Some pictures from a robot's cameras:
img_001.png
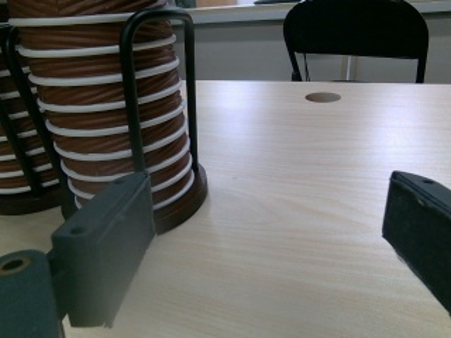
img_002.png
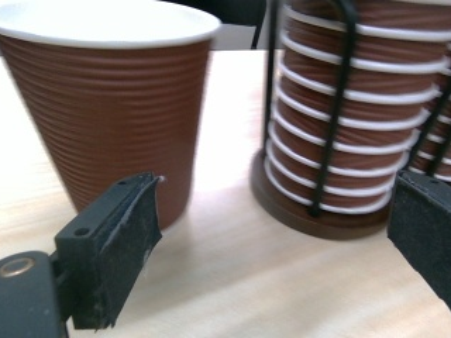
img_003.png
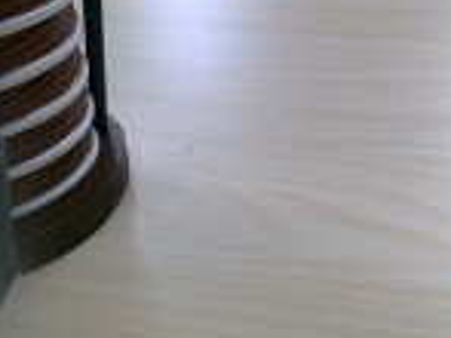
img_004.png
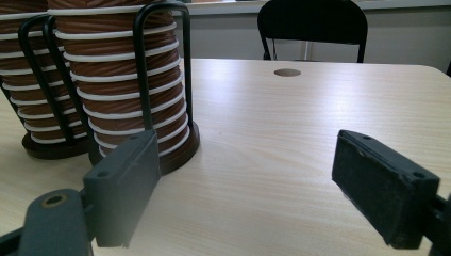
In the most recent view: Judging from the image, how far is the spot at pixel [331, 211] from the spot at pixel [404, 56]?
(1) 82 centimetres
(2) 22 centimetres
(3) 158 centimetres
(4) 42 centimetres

3

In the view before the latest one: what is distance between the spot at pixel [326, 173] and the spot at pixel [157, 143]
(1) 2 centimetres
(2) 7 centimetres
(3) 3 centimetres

2

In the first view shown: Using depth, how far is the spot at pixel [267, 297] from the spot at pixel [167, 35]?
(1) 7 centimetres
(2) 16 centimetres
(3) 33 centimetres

2

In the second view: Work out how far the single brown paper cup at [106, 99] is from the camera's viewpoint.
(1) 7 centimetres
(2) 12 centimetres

2

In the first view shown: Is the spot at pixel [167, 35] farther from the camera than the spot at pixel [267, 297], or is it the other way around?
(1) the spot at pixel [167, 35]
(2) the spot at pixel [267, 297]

1

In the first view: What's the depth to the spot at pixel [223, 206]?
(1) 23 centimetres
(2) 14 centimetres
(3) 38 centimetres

1

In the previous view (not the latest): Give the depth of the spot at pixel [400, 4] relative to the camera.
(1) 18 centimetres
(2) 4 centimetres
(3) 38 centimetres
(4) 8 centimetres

3

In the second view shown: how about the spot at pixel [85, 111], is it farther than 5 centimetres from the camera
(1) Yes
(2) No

1

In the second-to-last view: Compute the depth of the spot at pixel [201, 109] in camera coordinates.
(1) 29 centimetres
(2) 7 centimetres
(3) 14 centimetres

1

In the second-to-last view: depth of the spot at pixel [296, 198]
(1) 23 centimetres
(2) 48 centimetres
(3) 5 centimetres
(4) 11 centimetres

1

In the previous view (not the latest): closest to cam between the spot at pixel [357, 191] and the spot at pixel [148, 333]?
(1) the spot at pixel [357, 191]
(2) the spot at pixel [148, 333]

2

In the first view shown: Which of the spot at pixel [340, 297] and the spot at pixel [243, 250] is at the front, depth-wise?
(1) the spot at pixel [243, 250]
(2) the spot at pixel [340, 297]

2

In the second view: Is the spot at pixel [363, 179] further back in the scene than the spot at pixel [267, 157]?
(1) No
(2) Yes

1

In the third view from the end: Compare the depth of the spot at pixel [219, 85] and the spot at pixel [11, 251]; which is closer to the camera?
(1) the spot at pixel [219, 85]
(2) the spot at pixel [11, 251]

2

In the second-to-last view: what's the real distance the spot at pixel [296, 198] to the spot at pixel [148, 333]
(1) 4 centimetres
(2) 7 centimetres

2

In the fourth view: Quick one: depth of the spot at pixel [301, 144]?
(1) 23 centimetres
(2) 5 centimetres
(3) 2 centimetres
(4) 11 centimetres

1

